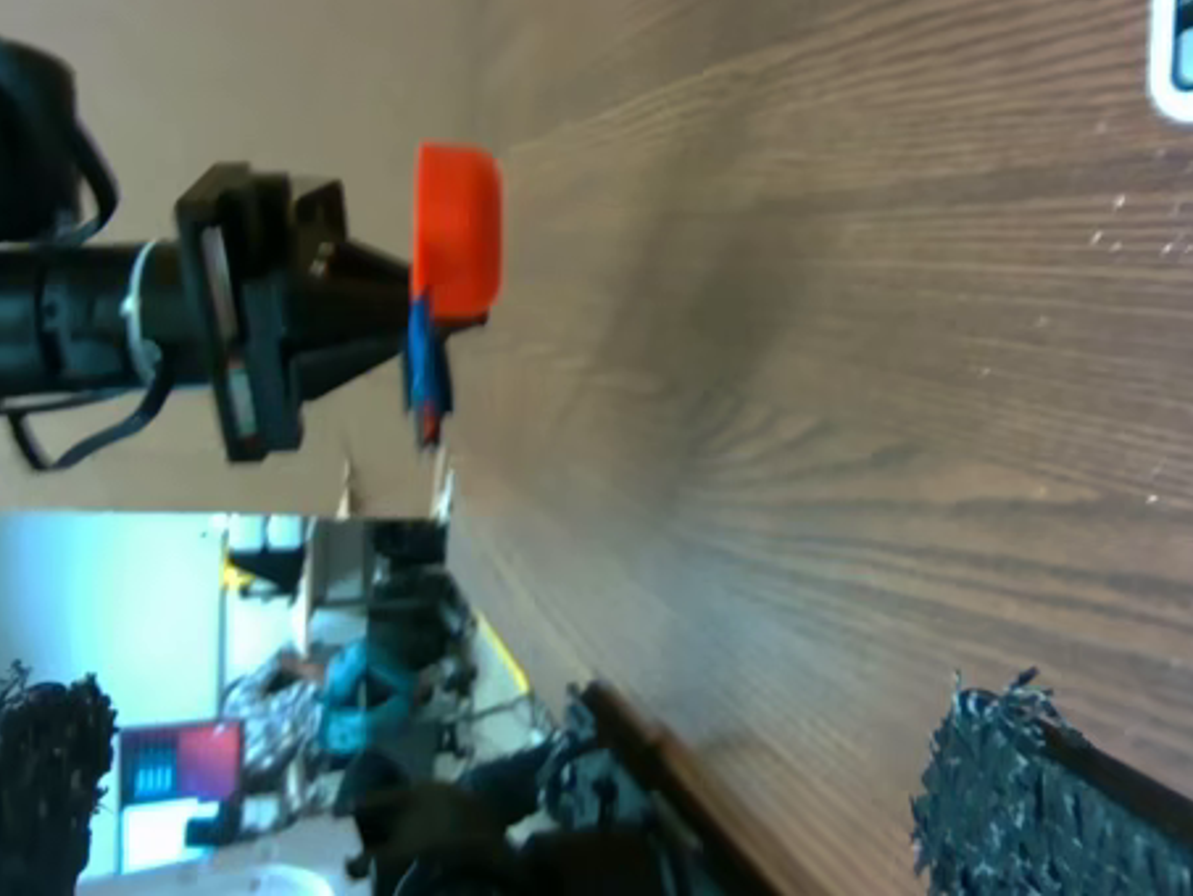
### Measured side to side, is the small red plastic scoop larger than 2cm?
Yes.

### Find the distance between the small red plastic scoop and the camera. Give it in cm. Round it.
30cm.

